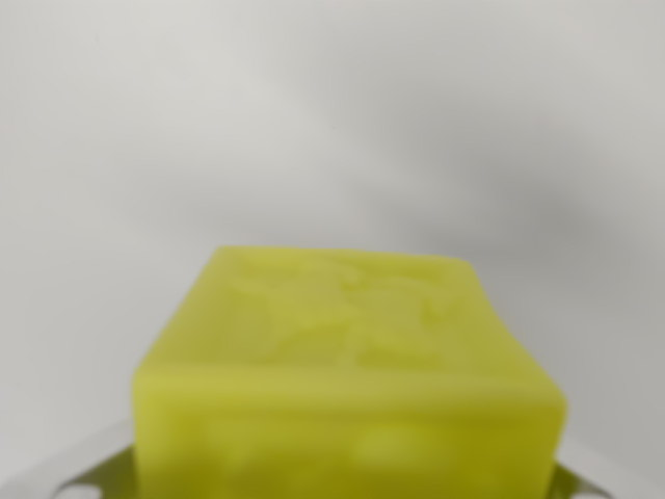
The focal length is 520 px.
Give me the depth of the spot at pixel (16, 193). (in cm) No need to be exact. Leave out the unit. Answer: 25
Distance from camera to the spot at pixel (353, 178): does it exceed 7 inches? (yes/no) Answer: Yes.
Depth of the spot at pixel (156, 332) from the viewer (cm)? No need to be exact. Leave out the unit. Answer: 27
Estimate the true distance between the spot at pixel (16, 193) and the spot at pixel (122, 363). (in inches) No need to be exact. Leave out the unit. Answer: 4
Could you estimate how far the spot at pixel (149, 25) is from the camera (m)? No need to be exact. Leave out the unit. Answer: 0.23
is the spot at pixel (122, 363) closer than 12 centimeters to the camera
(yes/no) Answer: No.
